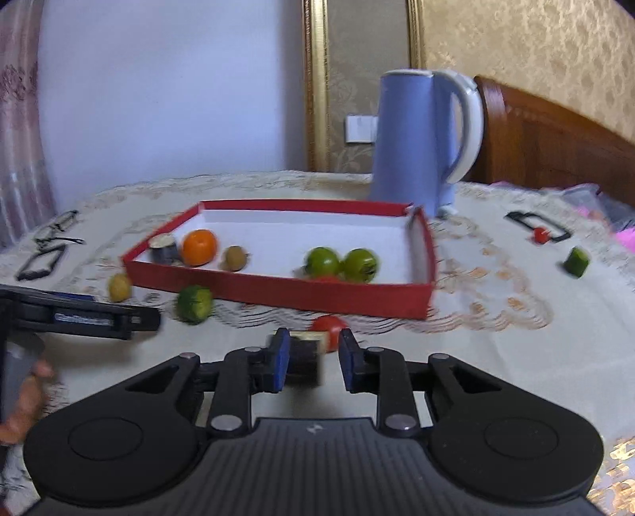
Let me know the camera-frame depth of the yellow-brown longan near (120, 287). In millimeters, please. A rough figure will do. 252
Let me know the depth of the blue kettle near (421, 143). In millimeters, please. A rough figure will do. 389
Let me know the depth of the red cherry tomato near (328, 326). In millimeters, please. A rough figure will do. 200
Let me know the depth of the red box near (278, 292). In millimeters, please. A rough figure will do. 240
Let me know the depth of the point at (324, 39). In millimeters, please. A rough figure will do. 739
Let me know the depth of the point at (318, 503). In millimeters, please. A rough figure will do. 36
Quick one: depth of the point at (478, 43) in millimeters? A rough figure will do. 771
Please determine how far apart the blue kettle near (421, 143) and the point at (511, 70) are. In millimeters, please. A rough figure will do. 991
